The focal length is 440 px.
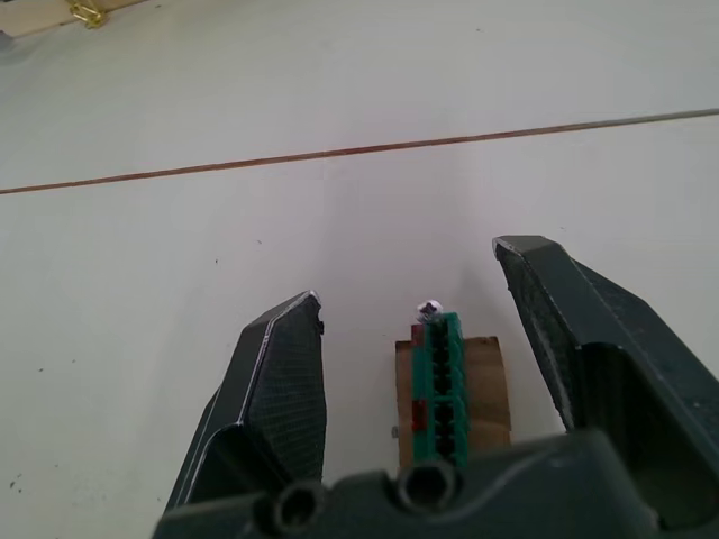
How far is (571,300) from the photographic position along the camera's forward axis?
68 mm

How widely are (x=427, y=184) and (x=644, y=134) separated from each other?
7.5 centimetres

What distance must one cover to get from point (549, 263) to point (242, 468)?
63 millimetres

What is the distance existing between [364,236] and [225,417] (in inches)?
2.92

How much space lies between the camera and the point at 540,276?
0.076 meters

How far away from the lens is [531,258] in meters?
0.084

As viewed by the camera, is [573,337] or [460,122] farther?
[460,122]

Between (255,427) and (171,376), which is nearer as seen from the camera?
(255,427)

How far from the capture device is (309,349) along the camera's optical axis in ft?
0.333

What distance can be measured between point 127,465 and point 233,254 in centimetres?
6.3

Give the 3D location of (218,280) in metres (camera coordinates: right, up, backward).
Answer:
(-0.043, -0.004, -0.133)

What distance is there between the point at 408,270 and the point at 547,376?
1.87 inches

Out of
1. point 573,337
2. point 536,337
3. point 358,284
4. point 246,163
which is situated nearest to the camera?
point 573,337

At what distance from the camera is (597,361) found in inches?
2.39

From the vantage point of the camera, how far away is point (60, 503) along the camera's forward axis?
10.7 centimetres

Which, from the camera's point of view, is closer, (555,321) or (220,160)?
(555,321)

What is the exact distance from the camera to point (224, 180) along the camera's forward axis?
0.155 m

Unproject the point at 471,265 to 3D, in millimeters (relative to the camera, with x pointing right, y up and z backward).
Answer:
(30, 0, -119)

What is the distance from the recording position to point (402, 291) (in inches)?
4.54

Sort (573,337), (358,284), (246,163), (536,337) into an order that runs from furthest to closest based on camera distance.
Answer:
(246,163)
(358,284)
(536,337)
(573,337)

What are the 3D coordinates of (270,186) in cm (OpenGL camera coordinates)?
(-3.0, 2.7, -14.6)

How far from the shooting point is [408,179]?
140 mm

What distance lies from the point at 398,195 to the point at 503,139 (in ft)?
0.141
